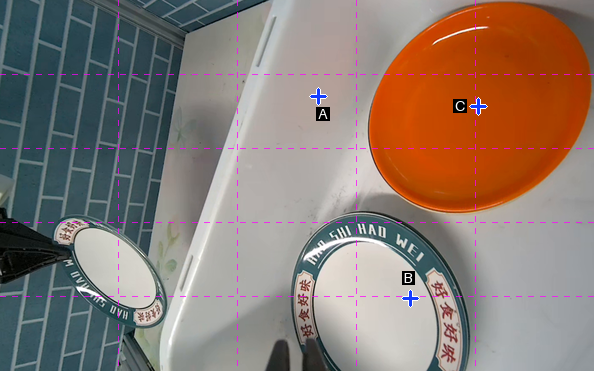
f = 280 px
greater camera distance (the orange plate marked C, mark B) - Mark B.
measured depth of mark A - 27 centimeters.
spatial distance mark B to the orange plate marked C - 17 centimeters.
